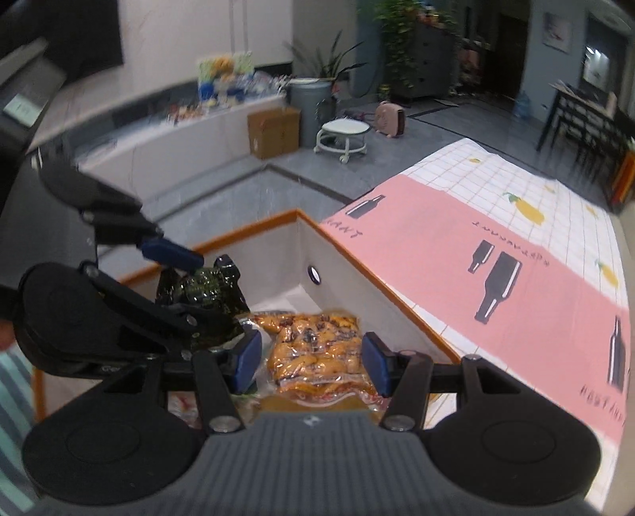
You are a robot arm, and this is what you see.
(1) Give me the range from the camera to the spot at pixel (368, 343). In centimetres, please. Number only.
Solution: 12.3
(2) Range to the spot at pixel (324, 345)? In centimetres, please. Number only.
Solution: 14.2
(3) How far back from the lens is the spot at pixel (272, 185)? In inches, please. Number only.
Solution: 53.6
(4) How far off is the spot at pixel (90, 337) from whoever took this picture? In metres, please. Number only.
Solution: 0.088
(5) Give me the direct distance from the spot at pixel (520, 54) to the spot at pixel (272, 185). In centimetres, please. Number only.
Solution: 513.5
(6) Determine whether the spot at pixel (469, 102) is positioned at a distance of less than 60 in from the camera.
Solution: No.
